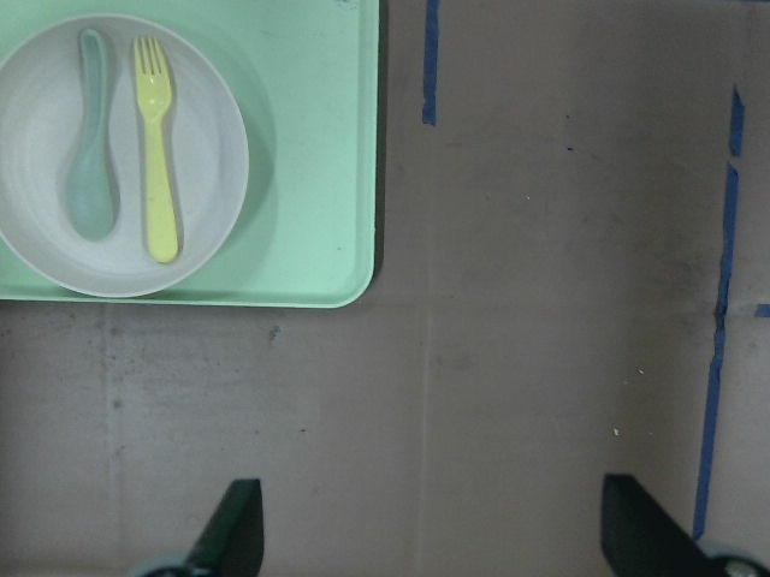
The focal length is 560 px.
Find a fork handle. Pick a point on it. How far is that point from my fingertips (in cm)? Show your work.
Where the fingertips would meet: pixel (430, 493), depth ~ 16.0 cm
Fork handle: pixel (159, 201), depth ~ 41.9 cm
Ahead = object depth - fingertip depth = 41.9 - 16.0 = 25.9 cm
Right of the fingertips ~ -18.7 cm
Down from the fingertips ~ -12.3 cm
Total distance = sqrt(ahead**2 + right**2 + down**2) = sqrt(25.9**2 + (-18.7)**2 + (-12.3)**2) = 34.2 cm
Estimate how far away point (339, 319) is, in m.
0.439
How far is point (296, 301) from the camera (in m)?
0.436
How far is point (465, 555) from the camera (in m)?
0.462
